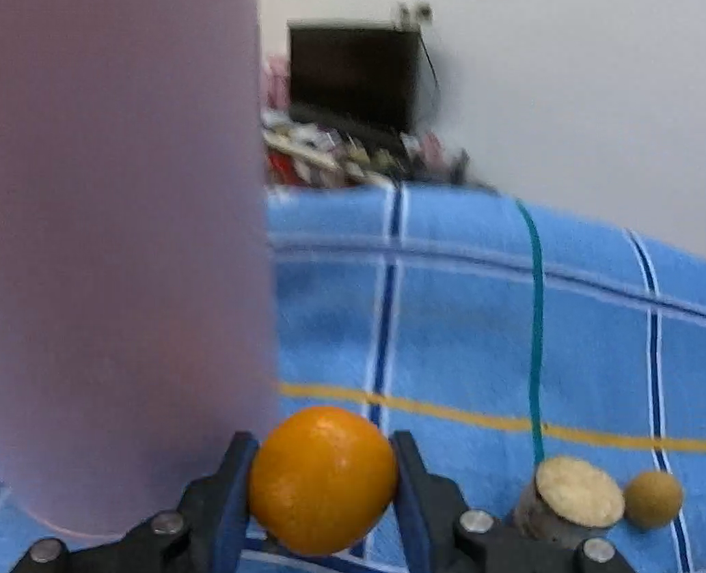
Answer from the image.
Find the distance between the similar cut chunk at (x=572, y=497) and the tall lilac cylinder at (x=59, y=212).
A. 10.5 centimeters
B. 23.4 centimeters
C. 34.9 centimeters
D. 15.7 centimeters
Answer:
D. 15.7 centimeters
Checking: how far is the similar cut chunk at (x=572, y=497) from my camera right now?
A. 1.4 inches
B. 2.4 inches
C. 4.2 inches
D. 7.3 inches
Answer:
C. 4.2 inches
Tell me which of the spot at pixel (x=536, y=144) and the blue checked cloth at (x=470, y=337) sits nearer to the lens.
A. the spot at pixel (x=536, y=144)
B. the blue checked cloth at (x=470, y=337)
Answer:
B. the blue checked cloth at (x=470, y=337)
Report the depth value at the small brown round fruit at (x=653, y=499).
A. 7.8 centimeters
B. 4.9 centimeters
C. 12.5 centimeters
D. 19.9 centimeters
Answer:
C. 12.5 centimeters
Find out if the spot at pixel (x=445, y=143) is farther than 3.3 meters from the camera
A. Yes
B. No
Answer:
B. No
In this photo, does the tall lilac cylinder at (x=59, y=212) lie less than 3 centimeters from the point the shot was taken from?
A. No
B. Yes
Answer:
A. No
